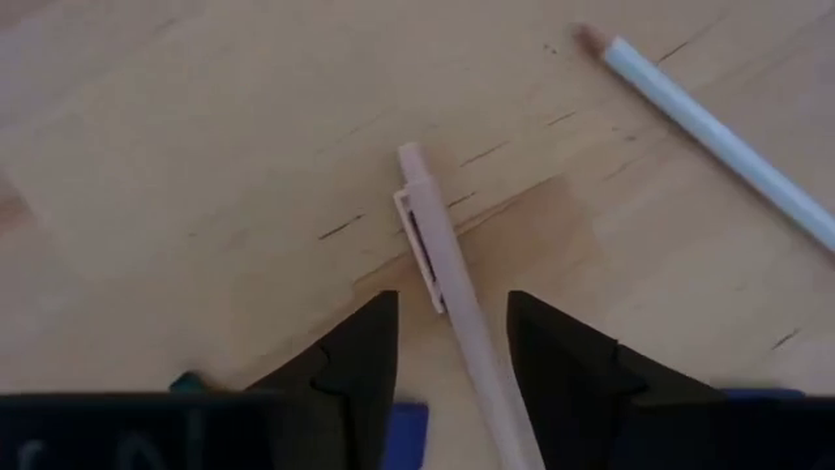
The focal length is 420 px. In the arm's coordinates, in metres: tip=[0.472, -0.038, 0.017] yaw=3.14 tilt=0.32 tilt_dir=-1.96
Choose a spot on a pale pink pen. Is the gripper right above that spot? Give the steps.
Pale pink pen: pixel (457, 303)
Where the gripper would land: (444, 296)
Error right in the image: about 0.004 m
Error up in the image: about -0.003 m
Image right, in the arm's axes = (cos(yaw), sin(yaw)) = (cos(3.14), sin(3.14)) = (-1.000, 0.002)
Image up, in the arm's axes = (-sin(yaw), cos(yaw)) = (-0.002, -1.000)
Move = error right * image right + error up * image up = 0.004 * (-1.000, 0.002) + (-0.003) * (-0.002, -1.000) = (-0.004, 0.003) m
Goal = tip + move = (0.472, -0.038) + (-0.004, 0.003) = (0.468, -0.035) m
Length of the move = sqrt((-0.004)^2 + 0.003^2) = 0.005 m
Lined up (within 0.02 m)? 0.005 < 0.02, so yes
